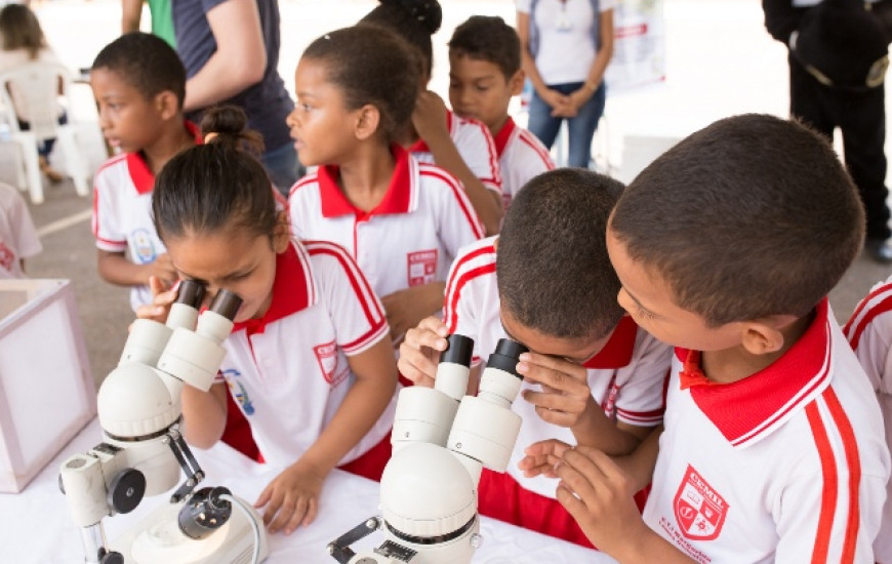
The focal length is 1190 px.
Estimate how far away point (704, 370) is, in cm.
137.1
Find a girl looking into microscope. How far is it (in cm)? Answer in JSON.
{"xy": [279, 326], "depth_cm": 167.9}
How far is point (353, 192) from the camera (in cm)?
203.2
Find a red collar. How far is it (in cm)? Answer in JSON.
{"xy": [764, 387], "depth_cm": 127.4}
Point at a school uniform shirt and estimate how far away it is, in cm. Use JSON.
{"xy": [606, 370], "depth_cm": 155.3}
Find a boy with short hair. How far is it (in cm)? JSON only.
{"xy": [559, 337], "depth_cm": 135.0}
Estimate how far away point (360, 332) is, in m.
1.710
